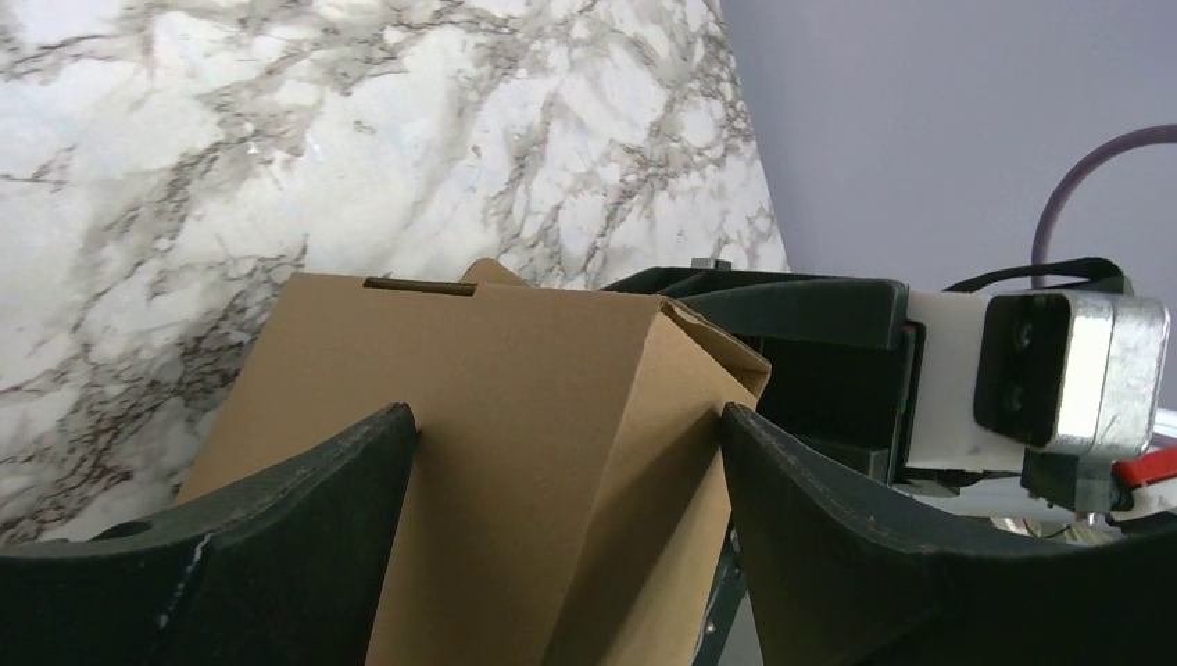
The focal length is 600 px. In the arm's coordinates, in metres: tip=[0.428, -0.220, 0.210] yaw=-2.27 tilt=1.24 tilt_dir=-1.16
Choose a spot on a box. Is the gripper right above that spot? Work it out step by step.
Box: pixel (565, 387)
Spot straight below the gripper: (564, 416)
Gap right in the image ≈ -0.017 m
Gap up in the image ≈ 0.006 m
Image right, in the arm's axes = (cos(yaw), sin(yaw)) = (cos(-2.27), sin(-2.27)) = (-0.644, -0.765)
Image up, in the arm's axes = (-sin(yaw), cos(yaw)) = (0.765, -0.644)
Move = gap right * image right + gap up * image up = -0.017 * (-0.644, -0.765) + 0.006 * (0.765, -0.644) = (0.016, 0.009) m
Goal = tip + move = (0.428, -0.220) + (0.016, 0.009) = (0.444, -0.211) m
Distance to move = sqrt(0.016^2 + 0.009^2) = 0.018 m
Lined up (within 0.02 m)? 0.018 < 0.02, so yes
